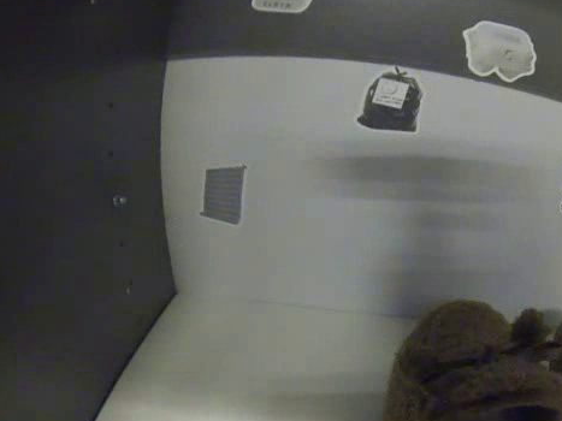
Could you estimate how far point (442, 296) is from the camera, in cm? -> 27.3 cm or so.
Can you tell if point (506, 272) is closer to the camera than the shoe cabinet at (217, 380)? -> No
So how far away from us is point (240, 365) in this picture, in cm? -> Estimated at 23.2 cm.
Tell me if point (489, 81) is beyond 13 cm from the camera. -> Yes
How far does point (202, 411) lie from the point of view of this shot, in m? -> That's 0.194 m.
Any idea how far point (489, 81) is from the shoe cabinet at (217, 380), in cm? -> Just about 27.3 cm.
